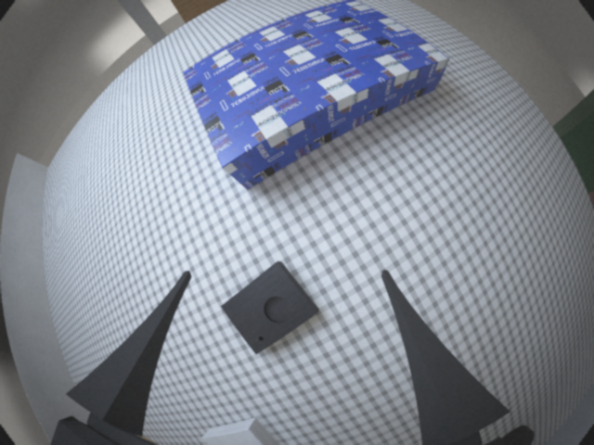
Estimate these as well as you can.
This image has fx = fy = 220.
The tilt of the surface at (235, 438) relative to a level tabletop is 0 degrees.
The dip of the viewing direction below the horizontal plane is 75 degrees.
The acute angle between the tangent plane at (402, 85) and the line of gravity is 0 degrees.
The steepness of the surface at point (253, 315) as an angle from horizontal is 0 degrees.
